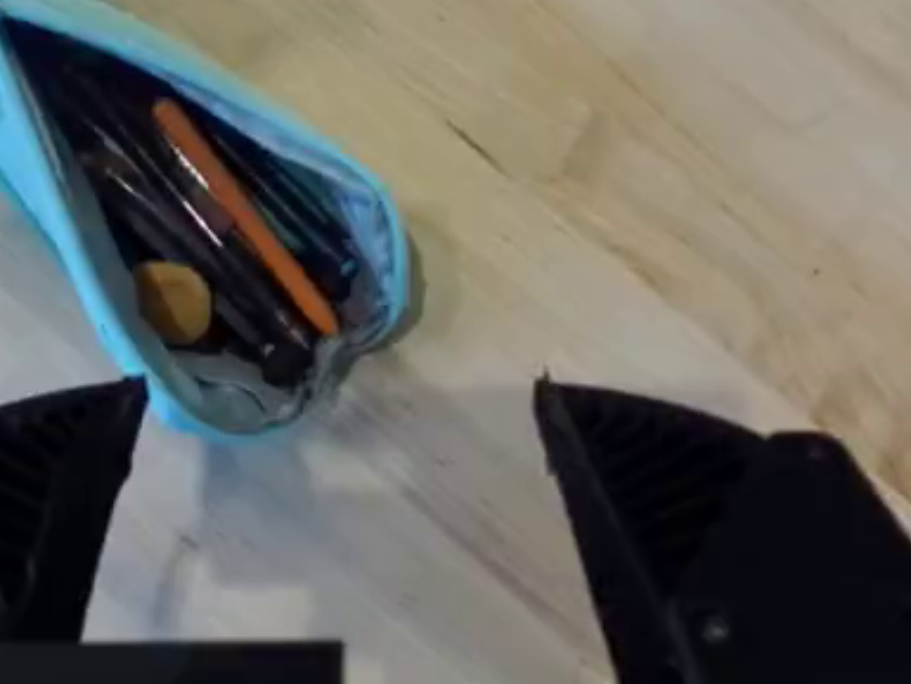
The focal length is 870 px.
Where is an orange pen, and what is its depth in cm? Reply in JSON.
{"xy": [176, 124], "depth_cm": 33.6}
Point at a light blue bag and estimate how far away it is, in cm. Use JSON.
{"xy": [214, 401], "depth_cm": 30.8}
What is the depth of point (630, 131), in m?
0.376
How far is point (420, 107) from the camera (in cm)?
38.0
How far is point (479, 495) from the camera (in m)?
0.367
